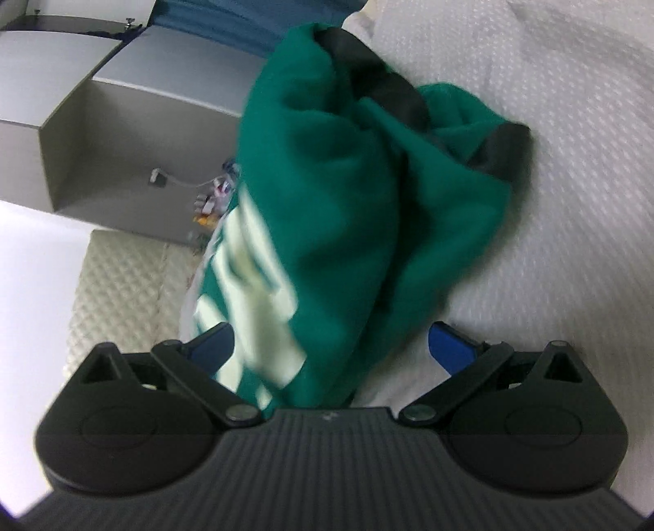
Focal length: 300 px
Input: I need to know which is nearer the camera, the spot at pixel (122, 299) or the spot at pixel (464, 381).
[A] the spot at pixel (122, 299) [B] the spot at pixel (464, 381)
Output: [B]
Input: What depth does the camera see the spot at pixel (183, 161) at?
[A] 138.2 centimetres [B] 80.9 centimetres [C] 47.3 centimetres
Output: [A]
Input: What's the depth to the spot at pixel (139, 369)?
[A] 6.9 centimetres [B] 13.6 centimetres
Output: [A]
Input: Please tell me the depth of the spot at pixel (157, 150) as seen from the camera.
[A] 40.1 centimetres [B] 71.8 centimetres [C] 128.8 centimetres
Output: [C]
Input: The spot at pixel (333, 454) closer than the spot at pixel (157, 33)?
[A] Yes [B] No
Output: [A]
